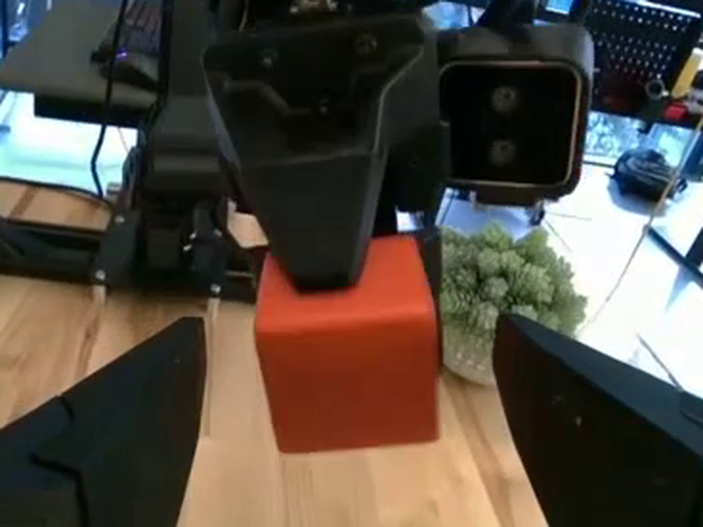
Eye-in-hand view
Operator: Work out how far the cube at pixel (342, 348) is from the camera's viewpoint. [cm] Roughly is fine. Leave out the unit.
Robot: 11
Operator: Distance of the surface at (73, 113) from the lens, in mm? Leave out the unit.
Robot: 845
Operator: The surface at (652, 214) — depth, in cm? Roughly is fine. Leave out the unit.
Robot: 369
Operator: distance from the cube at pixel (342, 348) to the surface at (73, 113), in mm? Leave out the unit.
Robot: 866
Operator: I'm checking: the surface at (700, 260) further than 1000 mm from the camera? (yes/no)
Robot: yes
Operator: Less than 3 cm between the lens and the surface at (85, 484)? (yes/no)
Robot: no
